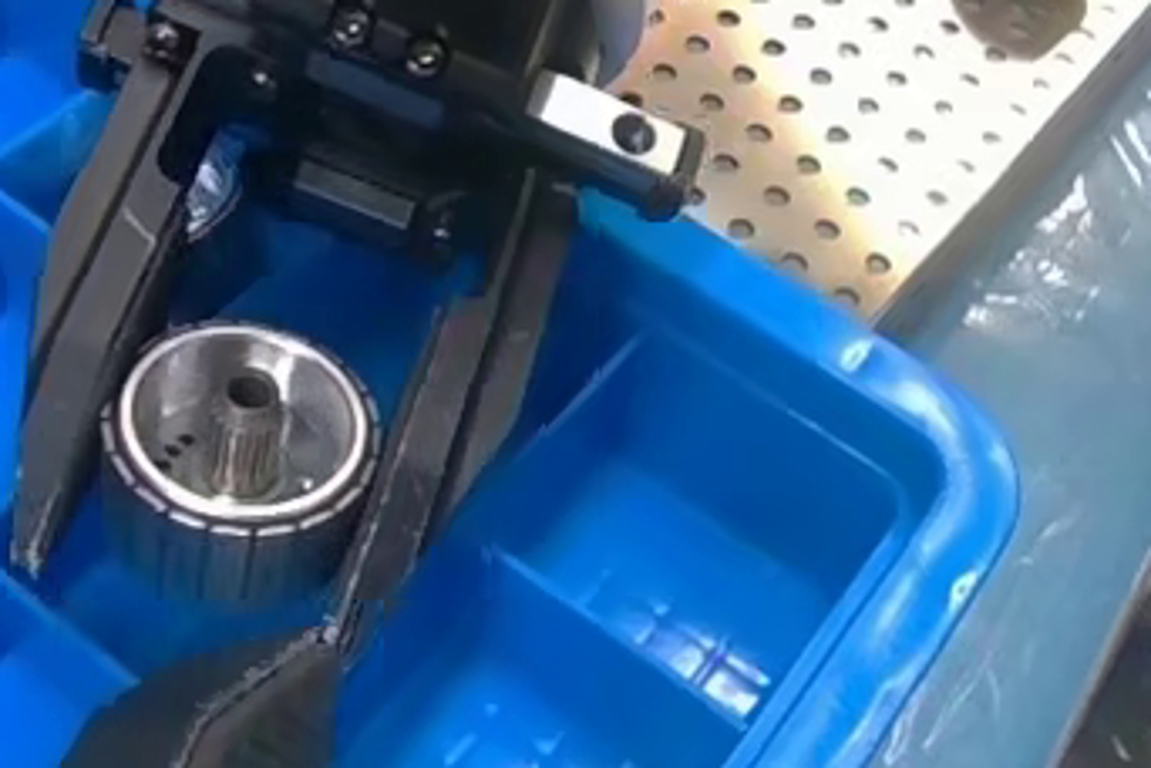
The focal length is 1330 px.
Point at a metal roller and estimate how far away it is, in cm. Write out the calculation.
Position in the image: (243, 436)
Endpoints: (240, 325), (240, 604)
Size in pixels = 604 - 325 = 279 px
True size ≈ 3.8 cm
Depth = focal length * true size / size in pixels = 1330 * 3.8 / 279 = 18.1 cm
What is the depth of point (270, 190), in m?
0.21
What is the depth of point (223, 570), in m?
0.17
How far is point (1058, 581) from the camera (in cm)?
26.7
